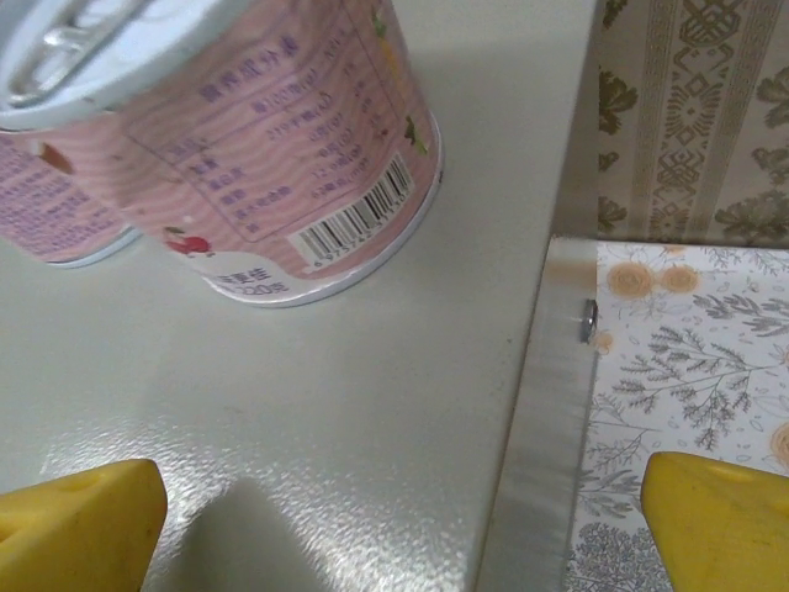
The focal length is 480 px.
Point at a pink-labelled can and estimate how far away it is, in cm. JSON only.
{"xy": [261, 135], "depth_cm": 7.7}
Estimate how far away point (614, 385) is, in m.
0.412
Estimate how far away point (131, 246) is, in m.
0.146
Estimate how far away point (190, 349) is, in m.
0.118
